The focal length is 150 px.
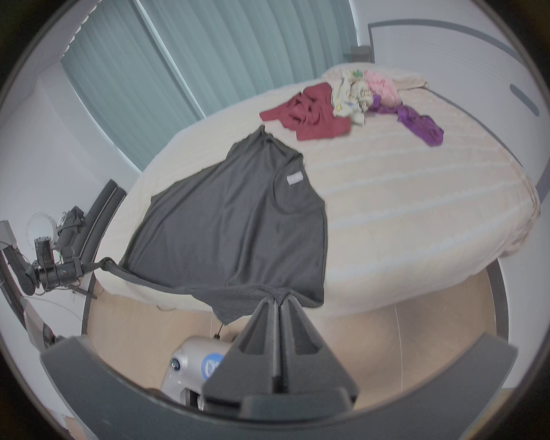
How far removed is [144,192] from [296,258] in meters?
0.859

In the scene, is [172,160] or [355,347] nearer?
[355,347]

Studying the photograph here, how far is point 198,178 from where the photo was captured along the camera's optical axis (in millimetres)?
444

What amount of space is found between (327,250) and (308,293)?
0.069 meters

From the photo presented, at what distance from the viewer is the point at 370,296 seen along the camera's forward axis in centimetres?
19.0

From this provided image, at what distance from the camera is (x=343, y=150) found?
0.321 m

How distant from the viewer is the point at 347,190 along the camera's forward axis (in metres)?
0.258

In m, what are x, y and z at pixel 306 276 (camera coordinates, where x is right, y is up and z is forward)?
(0.046, -0.080, 0.202)

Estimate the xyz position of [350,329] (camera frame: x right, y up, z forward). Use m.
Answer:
(0.279, -0.402, 0.435)

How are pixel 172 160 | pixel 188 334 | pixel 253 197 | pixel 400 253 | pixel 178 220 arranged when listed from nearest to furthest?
pixel 400 253
pixel 253 197
pixel 178 220
pixel 188 334
pixel 172 160

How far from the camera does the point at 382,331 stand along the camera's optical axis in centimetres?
38.5

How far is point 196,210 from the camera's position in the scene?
0.356m

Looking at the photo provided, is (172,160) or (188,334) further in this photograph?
(172,160)

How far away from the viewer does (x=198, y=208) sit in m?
0.359

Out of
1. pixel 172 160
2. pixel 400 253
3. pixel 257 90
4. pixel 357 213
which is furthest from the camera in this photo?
pixel 257 90

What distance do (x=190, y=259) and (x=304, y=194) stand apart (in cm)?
26.5

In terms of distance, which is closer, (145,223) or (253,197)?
(253,197)

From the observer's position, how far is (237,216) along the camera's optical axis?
0.974 ft

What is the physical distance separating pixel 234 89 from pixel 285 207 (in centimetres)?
166.9

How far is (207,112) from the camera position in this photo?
1.367 m

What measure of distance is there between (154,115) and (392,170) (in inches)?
91.82

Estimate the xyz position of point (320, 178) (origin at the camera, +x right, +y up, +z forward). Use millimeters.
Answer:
(96, 87, 294)

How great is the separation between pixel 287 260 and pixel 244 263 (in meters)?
0.070
